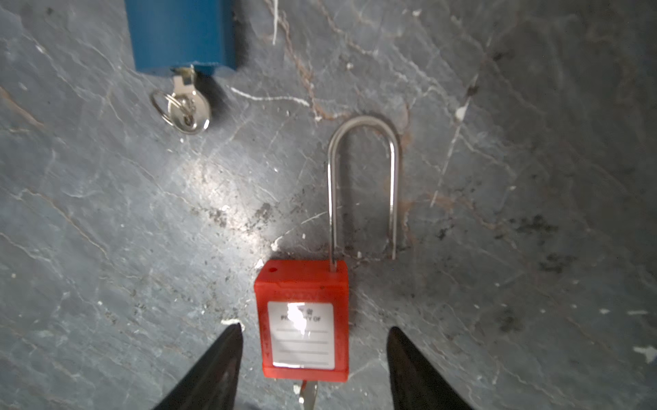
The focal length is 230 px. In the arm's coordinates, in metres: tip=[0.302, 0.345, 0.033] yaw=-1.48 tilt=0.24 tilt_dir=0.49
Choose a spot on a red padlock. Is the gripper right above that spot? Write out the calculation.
Red padlock: pixel (302, 289)
Where the gripper would land: (312, 332)
Gap right in the picture ≈ -0.004 m
Gap up in the picture ≈ 0.018 m
Picture right, in the arm's axes = (cos(yaw), sin(yaw)) = (cos(-1.48), sin(-1.48)) = (0.091, -0.996)
Picture up, in the arm's axes = (-sin(yaw), cos(yaw)) = (0.996, 0.091)
Move = gap right * picture right + gap up * picture up = -0.004 * (0.091, -0.996) + 0.018 * (0.996, 0.091) = (0.018, 0.006) m
New position = tip + move = (0.302, 0.345) + (0.018, 0.006) = (0.320, 0.351) m
Length of the move = sqrt(0.018^2 + 0.006^2) = 0.019 m
Lined up (within 0.02 m)? 0.019 < 0.02, so yes
